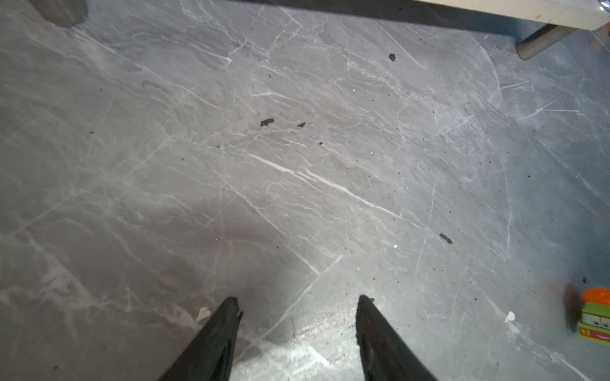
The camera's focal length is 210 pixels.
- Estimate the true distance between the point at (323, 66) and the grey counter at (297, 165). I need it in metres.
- 0.085 m.
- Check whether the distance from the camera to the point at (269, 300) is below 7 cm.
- No.
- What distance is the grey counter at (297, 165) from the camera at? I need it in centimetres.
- 15.2 cm.
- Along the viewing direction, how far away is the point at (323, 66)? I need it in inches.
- 6.9 in.
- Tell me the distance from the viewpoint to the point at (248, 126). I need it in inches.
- 5.8 in.
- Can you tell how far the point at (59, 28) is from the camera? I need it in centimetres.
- 12.4 cm.
